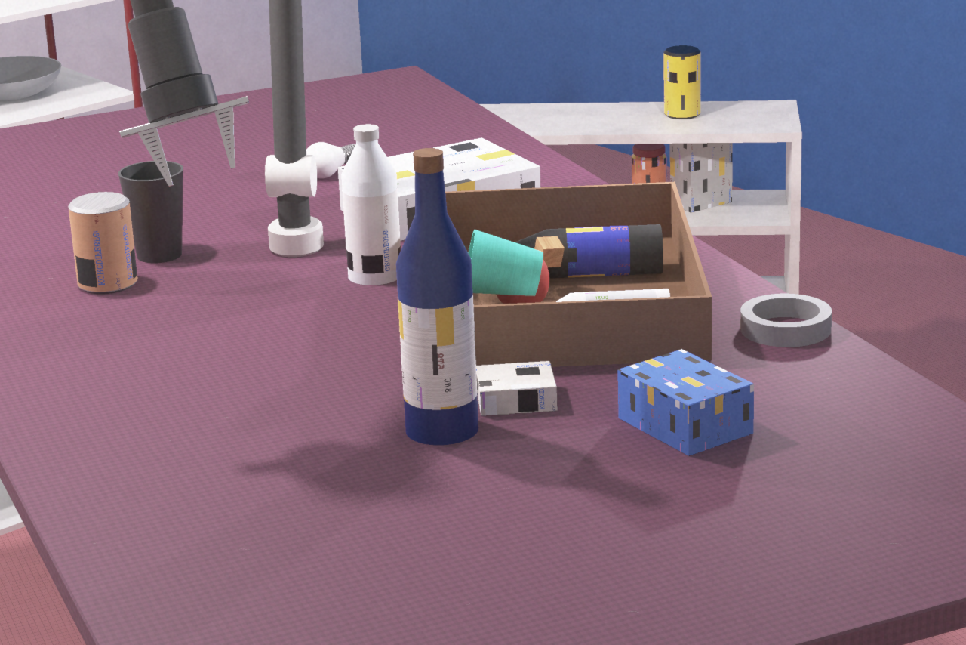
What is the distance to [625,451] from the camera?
6.999ft

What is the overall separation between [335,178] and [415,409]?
2.925 feet

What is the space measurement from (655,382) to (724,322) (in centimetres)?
31.4

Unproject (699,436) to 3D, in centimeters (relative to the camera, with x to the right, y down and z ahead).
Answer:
(21.6, 11.4, 211.6)

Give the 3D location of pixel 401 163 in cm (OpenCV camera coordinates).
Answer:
(-11.0, -21.3, 284.1)

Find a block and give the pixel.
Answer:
(550, 250)

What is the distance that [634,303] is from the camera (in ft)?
7.587

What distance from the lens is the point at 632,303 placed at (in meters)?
2.312

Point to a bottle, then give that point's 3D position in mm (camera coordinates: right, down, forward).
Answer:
(606,251), at (149, -86, 2547)

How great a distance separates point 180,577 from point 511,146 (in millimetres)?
1310

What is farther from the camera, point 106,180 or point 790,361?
point 106,180

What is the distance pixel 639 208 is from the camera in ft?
8.823

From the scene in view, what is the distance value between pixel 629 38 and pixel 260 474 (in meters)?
3.883

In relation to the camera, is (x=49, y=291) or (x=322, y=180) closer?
(x=49, y=291)

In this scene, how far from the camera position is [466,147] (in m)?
2.896

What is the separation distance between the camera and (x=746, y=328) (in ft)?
7.838

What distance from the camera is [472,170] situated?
110.32 inches

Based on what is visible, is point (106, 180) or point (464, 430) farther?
point (106, 180)

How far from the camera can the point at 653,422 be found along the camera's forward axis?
84.80 inches
